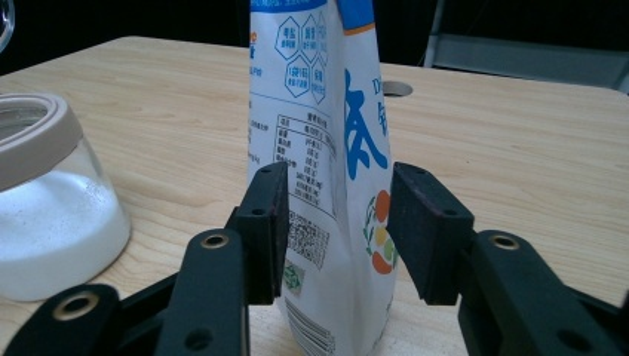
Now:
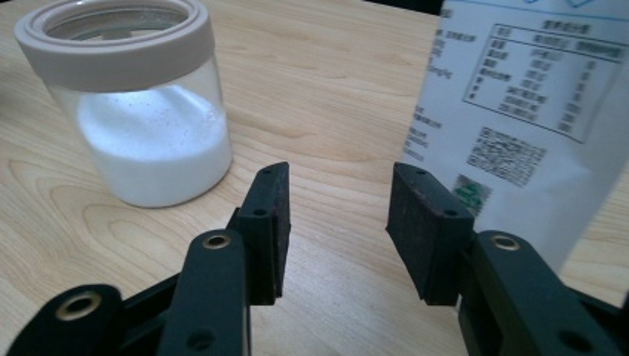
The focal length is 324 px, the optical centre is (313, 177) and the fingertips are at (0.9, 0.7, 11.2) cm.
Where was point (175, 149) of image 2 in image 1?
[47, 241]
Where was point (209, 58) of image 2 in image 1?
[80, 141]
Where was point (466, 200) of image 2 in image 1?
[289, 281]
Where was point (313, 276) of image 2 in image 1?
out of view
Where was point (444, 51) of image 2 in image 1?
[252, 138]
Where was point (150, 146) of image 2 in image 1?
[20, 244]
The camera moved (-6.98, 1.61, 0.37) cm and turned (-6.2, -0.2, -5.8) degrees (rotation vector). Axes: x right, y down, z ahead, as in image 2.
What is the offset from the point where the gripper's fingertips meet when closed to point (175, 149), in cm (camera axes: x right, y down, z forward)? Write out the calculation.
In image 1: (47, 241)
Lens distortion: small
Corrected for the turn = (47, 241) rotated by (6.2, 0.2, 5.8) degrees = (48, 179)
Shift in x = 48 - 175 = -127 px
Pixels from centre = 48 - 313 = -265 px
Depth = (focal length * move right - pixels from centre * move ahead) / shift = (324 * (-6.98) - (-265) * 0.37) / (-127) = (-2261.52 - (-98.05)) / (-127) = -2163.47 / (-127) = 17.0 cm
Right of the camera = (x - centre x) * depth / focal length = (175 - 313) * 17.0 / 324 = -7.2 cm
Down from the camera = (y - centre y) * depth / focal length = (149 - 177) * 17.0 / 324 = -1.5 cm
From the fingertips = (right, down, depth) - fingertips = (-7.2, -1.5, 17.0) - (0.9, 0.7, 11.2) = (-8.1, -2.2, 5.8) cm
Would closing now pinch that exact spot? no
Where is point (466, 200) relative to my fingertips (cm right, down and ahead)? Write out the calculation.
In image 1: (289, 281)
Lens distortion: small
Corrected for the turn = (289, 281) rotated by (6.2, 0.2, 5.8) degrees = (282, 241)
Shift in x = 282 - 466 = -184 px
Pixels from centre = 282 - 313 = -31 px
Depth = (focal length * move right - pixels from centre * move ahead) / shift = (324 * (-6.98) - (-31) * 0.37) / (-184) = (-2261.52 - (-11.47)) / (-184) = -2250.05 / (-184) = 12.2 cm
Right of the camera = (x - centre x) * depth / focal length = (466 - 313) * 12.2 / 324 = 5.8 cm
Down from the camera = (y - centre y) * depth / focal length = (200 - 177) * 12.2 / 324 = 0.9 cm
From the fingertips = (right, down, depth) - fingertips = (5.8, 0.9, 12.2) - (0.9, 0.7, 11.2) = (4.9, 0.2, 1.0) cm
Would closing now pinch that exact spot? maybe
